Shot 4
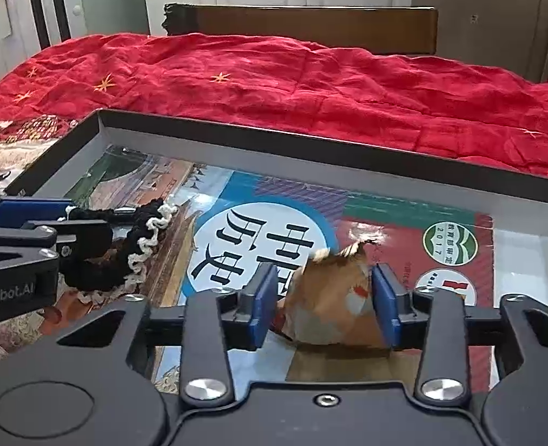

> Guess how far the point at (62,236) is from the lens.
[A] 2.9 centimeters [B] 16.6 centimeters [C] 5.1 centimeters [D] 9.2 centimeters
B
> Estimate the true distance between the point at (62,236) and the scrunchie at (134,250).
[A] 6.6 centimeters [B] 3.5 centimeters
B
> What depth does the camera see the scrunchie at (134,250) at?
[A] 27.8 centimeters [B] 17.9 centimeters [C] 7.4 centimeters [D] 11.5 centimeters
B
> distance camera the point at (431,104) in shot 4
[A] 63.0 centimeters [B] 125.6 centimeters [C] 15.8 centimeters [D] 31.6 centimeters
D
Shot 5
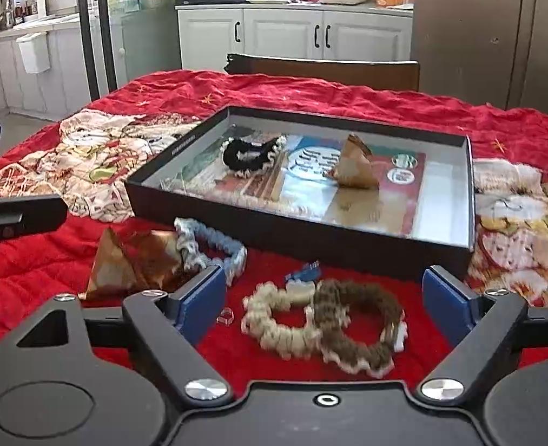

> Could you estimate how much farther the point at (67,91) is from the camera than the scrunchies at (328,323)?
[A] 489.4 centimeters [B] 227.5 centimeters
B
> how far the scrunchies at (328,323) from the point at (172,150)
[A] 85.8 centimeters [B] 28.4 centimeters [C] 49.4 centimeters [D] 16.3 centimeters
B
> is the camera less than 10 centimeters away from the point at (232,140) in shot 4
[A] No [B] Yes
A
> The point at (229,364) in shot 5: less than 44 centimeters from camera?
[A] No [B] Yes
B
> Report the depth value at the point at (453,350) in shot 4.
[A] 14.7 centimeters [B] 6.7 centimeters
B
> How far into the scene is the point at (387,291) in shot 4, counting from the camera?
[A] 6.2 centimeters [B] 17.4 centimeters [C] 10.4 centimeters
C
